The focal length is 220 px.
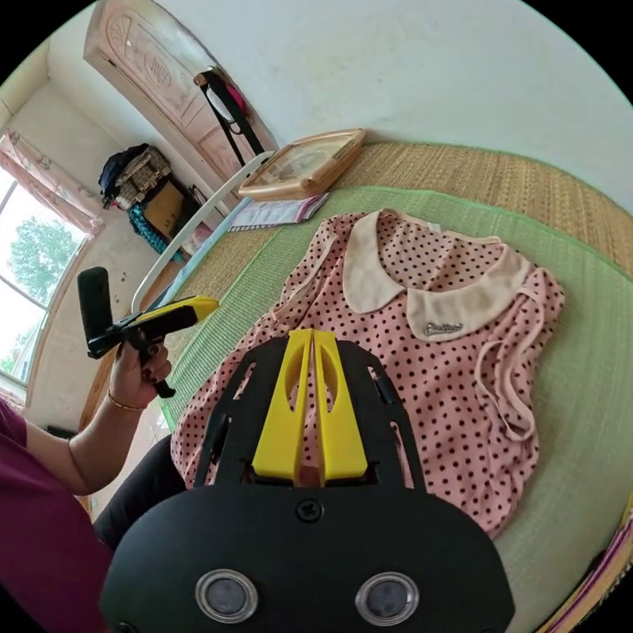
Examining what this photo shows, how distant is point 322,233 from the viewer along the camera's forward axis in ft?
1.460

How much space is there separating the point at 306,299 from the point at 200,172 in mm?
1851

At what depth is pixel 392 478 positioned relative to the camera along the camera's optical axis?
5.2 cm

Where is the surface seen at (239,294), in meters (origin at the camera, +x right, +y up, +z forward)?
(-0.185, 0.056, 0.516)

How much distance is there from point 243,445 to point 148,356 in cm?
26.5

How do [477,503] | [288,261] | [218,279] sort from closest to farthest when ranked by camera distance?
[477,503] < [288,261] < [218,279]

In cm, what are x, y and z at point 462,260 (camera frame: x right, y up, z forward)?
(23.8, 9.7, 31.5)

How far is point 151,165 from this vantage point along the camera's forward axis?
1331 mm

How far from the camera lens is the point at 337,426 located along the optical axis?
69 mm

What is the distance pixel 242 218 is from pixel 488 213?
68.3 cm

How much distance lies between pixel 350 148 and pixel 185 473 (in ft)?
2.842

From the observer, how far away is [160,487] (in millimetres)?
290

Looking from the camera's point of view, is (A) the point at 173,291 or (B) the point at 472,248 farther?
(A) the point at 173,291

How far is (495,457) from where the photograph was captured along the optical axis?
166mm

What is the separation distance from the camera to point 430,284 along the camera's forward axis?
31.4cm

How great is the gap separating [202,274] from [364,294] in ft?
1.780

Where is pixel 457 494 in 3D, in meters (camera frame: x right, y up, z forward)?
(0.162, -0.193, 0.167)

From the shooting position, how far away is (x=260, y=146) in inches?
33.34

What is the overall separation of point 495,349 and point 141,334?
43.7 centimetres

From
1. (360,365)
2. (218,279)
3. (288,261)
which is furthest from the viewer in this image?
(218,279)

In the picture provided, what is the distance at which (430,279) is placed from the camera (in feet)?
1.044

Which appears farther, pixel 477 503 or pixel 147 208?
pixel 147 208

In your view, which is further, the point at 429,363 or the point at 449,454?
the point at 429,363
